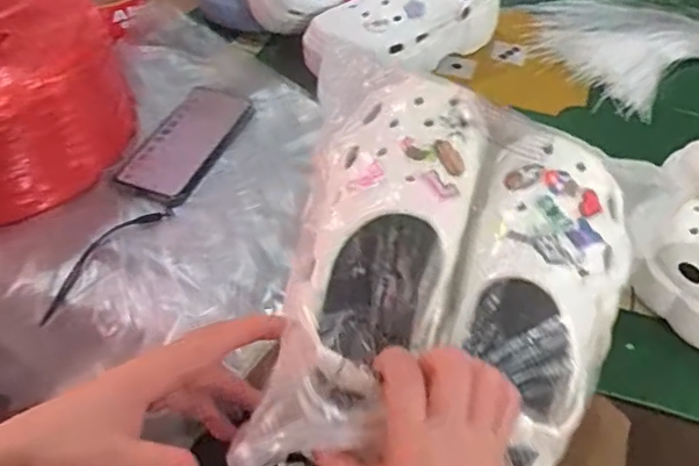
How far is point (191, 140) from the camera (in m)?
0.685
